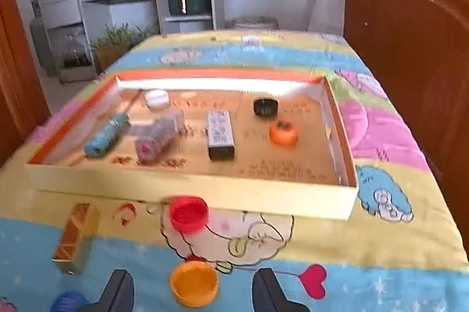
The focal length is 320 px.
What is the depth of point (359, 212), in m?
0.24
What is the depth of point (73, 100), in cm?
47.7
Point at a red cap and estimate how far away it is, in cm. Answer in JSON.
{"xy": [188, 213], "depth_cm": 24.7}
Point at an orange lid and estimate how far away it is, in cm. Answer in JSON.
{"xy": [193, 283], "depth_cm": 19.9}
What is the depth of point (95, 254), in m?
0.23
